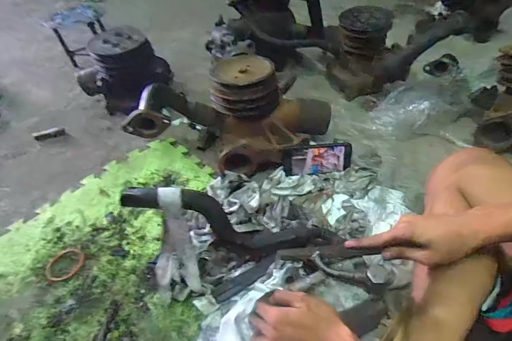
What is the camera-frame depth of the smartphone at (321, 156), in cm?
73.5
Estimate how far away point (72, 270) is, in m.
0.61
